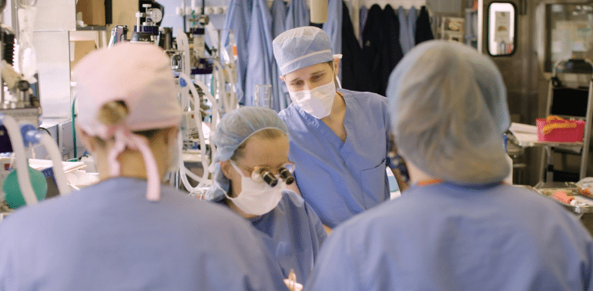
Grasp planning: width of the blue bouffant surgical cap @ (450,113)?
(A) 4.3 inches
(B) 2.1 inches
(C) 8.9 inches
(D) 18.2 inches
C
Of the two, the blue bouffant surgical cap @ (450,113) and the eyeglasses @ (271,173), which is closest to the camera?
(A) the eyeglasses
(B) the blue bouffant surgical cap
B
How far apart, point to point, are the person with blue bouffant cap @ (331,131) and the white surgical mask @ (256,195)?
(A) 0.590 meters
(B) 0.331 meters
A
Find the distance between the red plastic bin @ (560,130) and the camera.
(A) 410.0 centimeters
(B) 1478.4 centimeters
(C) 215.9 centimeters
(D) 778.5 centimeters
A
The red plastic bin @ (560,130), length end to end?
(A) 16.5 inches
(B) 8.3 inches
B
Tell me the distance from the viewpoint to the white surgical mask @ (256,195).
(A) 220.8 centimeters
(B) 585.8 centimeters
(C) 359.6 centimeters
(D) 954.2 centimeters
A
